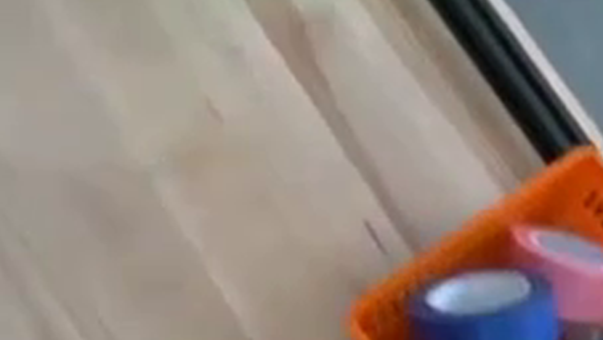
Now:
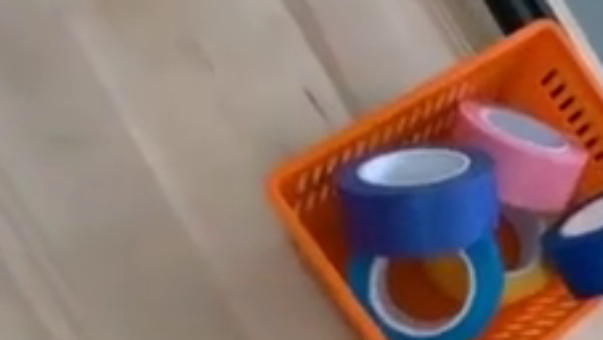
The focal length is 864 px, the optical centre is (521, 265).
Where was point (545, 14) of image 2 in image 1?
[581, 140]
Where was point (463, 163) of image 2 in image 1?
[524, 287]
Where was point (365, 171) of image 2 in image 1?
[433, 299]
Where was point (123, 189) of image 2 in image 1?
[208, 331]
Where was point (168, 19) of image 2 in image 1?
[241, 172]
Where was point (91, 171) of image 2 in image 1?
[179, 316]
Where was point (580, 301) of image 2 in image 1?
out of view
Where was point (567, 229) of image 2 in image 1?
out of view
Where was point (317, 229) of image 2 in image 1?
out of view
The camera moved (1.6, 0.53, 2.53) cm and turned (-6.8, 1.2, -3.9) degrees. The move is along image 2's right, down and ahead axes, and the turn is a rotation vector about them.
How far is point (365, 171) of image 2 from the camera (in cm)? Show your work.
Same point in image 1: (433, 299)
Lens distortion: small
With the camera's turn undone = (433, 299) rotated by (6.8, -1.2, 3.9) degrees = (416, 190)
Parallax in x = 416 - 365 = 51 px
Pixels from centre = 416 - 521 = -105 px
Depth = (focal length * move right - pixels from centre * move ahead) / parallax = (864 * 1.6 - (-105) * 2.53) / 51 = (1382.4 - (-265.65)) / 51 = 1648.05 / 51 = 32.3 cm
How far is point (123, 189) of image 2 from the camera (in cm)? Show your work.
Same point in image 1: (208, 331)
Lens distortion: small
With the camera's turn undone = (208, 331) rotated by (6.8, -1.2, 3.9) degrees = (187, 206)
Parallax in x = 187 - 123 = 64 px
Pixels from centre = 187 - 521 = -334 px
Depth = (focal length * move right - pixels from centre * move ahead) / parallax = (864 * 1.6 - (-334) * 2.53) / 64 = (1382.4 - (-845.02)) / 64 = 2227.42 / 64 = 34.8 cm
